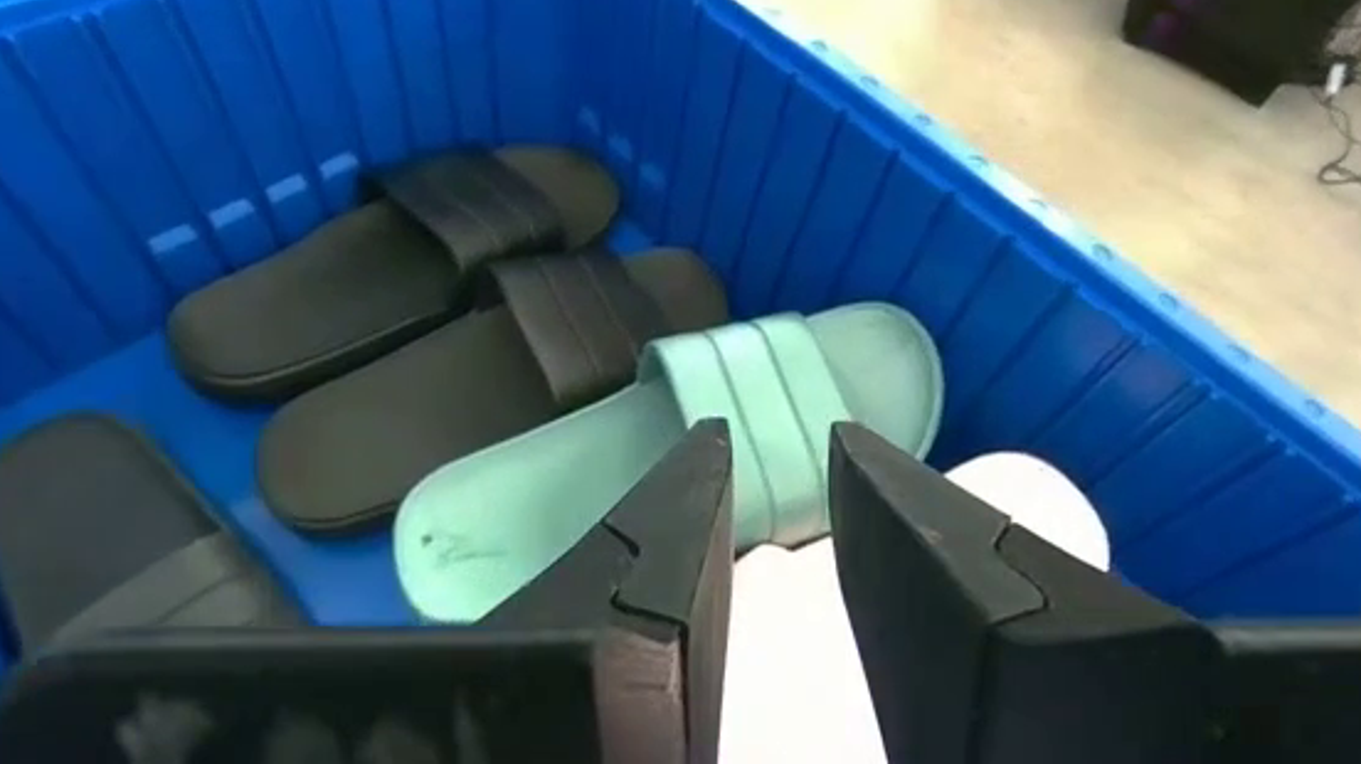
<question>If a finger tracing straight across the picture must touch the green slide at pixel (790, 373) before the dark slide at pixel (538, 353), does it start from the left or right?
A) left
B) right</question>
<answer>B</answer>
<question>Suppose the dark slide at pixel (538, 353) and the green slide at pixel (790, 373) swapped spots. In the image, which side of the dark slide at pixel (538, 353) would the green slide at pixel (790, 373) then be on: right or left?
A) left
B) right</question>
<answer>A</answer>
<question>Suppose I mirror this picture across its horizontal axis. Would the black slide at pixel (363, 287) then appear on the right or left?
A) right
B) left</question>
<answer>B</answer>
